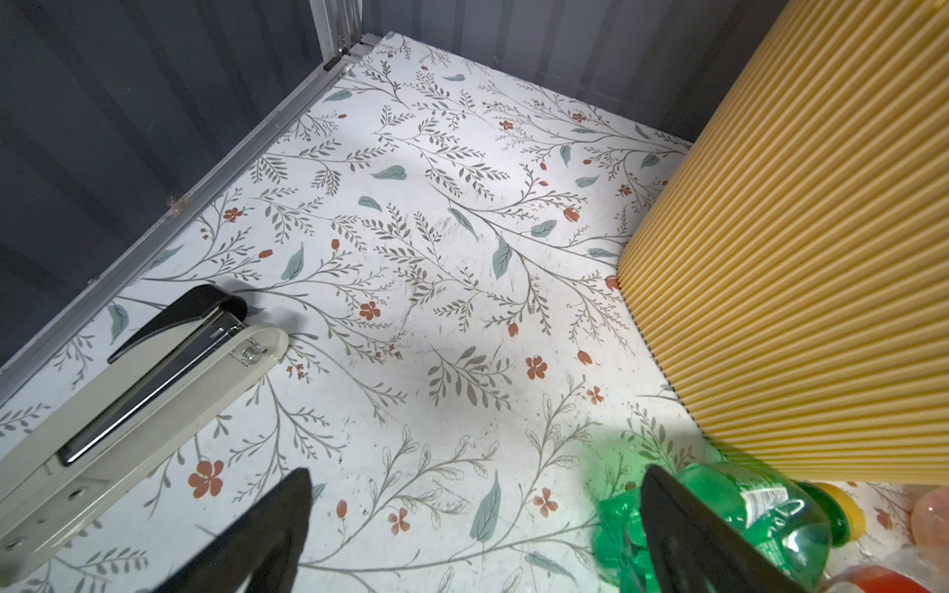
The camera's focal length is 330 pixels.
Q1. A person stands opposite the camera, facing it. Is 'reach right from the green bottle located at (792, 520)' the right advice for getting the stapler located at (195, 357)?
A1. yes

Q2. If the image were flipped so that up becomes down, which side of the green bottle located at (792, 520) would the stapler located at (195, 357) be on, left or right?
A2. left

